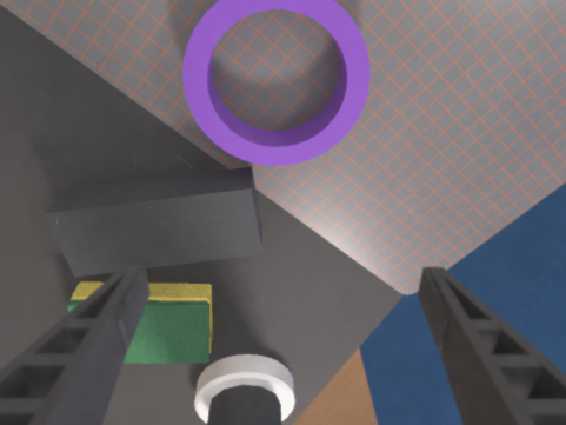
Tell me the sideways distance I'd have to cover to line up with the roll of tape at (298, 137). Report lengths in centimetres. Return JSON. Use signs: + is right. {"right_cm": 0.7}
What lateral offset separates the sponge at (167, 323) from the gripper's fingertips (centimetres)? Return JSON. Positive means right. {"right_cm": -8.9}
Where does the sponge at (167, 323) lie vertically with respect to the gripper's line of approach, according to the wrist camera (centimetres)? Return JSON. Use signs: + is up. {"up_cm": -17.9}
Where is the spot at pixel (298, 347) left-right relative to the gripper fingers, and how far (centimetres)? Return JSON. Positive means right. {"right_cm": 0.9}
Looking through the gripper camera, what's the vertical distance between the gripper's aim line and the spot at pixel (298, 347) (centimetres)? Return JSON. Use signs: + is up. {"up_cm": -24.7}
